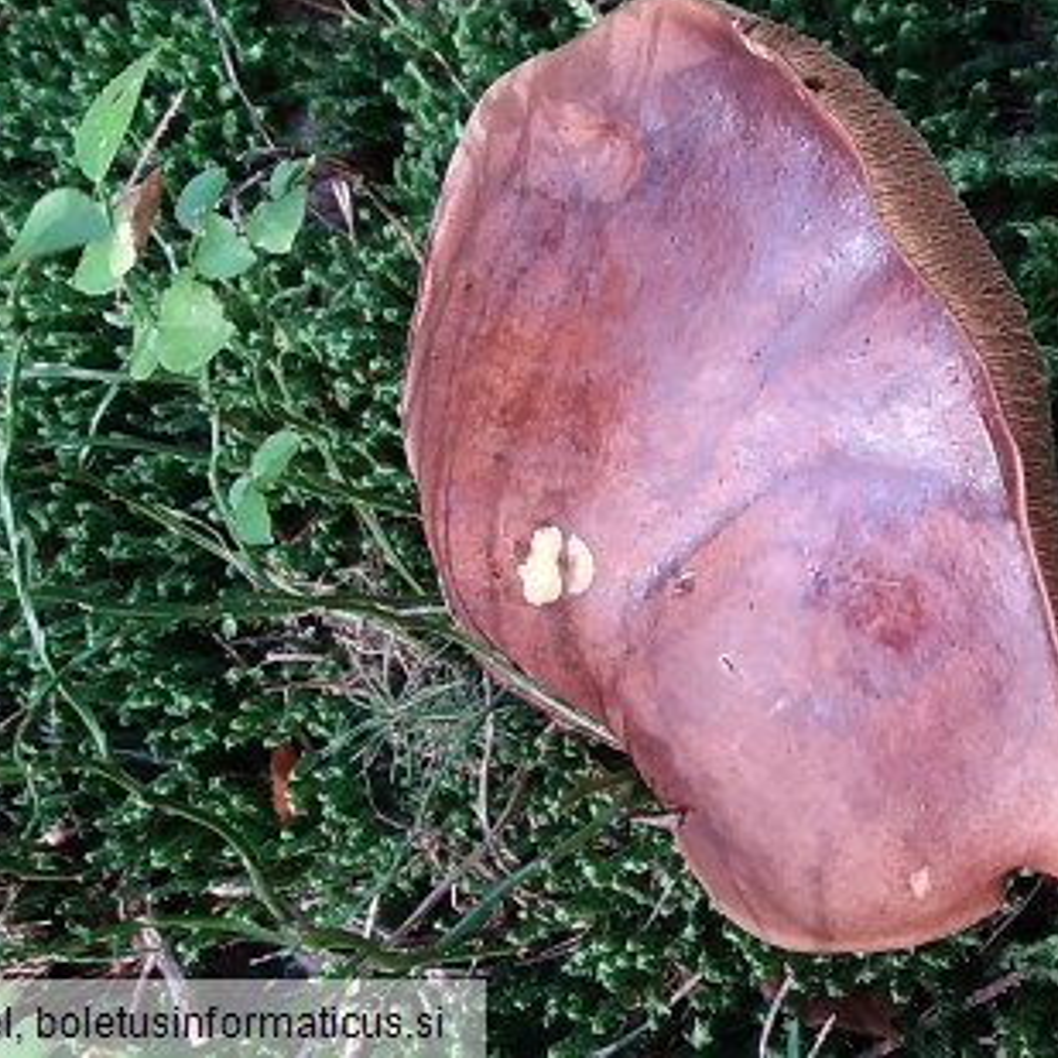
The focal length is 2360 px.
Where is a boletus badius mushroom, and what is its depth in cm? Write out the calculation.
Pixel: (761, 474)
Edge pixels: (570, 42), (960, 926)
Apparent span = √((960 − 570)² + (926 − 42)²) = 966 px
Physical span ≈ 12.4 cm
Depth = focal length × physical span ÷ apparent span = 2360 × 12.4 ÷ 966 = 30.3 cm
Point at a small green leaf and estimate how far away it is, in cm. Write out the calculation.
Pixel: (111, 121)
Edge pixels: (80, 172), (155, 49)
Apparent span = √((155 − 80)² + (172 − 49)²) = 144 px
Physical span ≈ 1.8 cm
Depth = focal length × physical span ÷ apparent span = 2360 × 1.8 ÷ 144 = 29.5 cm
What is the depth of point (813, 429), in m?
0.296
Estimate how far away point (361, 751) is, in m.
0.386
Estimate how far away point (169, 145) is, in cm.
40.6
